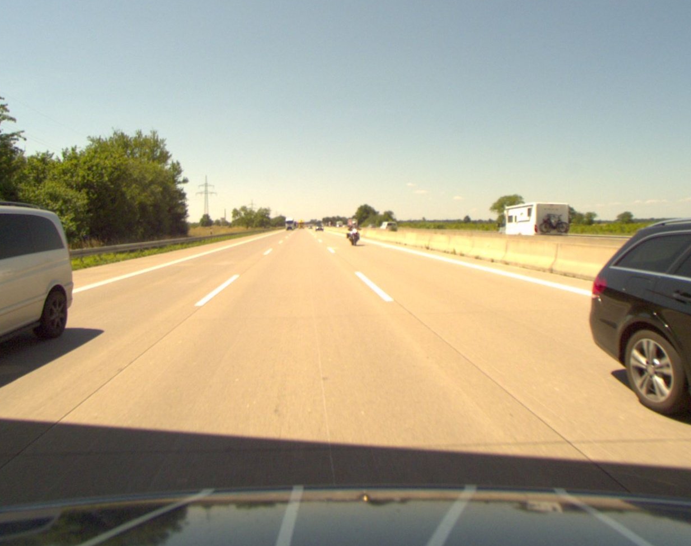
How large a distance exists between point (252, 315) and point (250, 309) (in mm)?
567

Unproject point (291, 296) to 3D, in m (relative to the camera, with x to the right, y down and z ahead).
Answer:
(-1.30, 0.52, 11.67)

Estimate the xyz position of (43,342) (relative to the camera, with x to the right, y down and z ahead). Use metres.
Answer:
(-4.27, 0.97, 6.88)

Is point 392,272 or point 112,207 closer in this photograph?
point 392,272

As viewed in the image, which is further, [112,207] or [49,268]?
[112,207]

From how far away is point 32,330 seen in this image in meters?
6.46

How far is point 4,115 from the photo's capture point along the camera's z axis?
26.9m

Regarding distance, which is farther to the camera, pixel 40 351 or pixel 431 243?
pixel 431 243

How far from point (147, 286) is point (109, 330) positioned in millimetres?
6283

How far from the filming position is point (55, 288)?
22.6 ft

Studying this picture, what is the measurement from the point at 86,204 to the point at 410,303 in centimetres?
2616

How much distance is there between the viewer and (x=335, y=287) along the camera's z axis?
1314 cm

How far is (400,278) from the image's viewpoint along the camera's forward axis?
15.0 m

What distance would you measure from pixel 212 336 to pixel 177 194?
50.0 m

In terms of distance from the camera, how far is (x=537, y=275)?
6.23 m

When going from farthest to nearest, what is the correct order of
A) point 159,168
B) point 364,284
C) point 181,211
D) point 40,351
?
point 181,211 > point 159,168 > point 364,284 > point 40,351

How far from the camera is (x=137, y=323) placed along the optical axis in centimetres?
874

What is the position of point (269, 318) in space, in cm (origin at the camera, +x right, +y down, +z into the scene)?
(-139, 79, 900)

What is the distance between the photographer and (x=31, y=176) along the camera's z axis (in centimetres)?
2628

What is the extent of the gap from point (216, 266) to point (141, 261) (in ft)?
20.7

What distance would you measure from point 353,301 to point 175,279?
7.54m

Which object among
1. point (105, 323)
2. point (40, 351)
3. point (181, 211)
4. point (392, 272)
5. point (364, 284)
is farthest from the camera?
point (181, 211)

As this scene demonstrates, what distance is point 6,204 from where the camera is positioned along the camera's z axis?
25.8m
